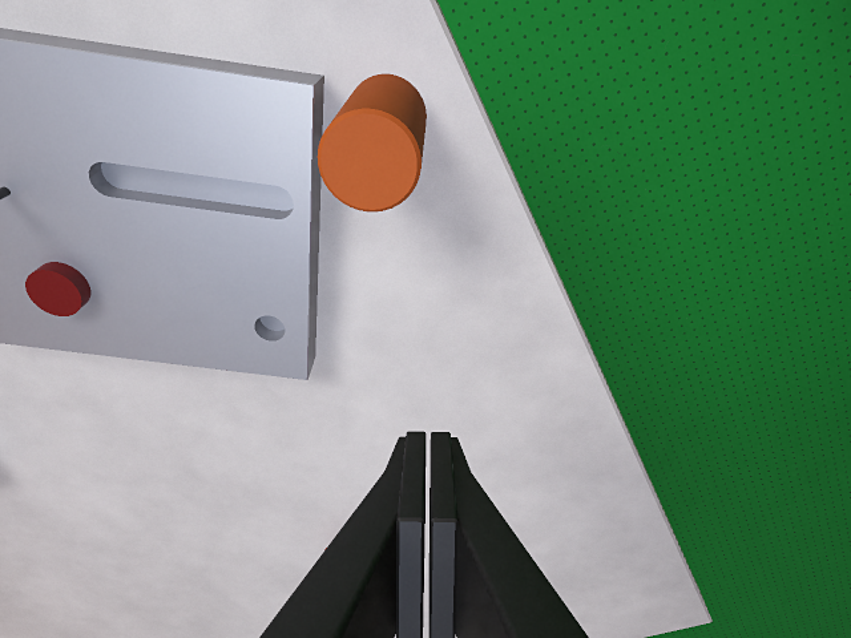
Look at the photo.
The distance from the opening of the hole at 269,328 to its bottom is 1 cm.
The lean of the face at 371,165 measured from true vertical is 90°.
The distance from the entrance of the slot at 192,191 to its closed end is 1 cm.
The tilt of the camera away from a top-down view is 33°.
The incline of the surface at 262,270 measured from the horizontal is 0°.
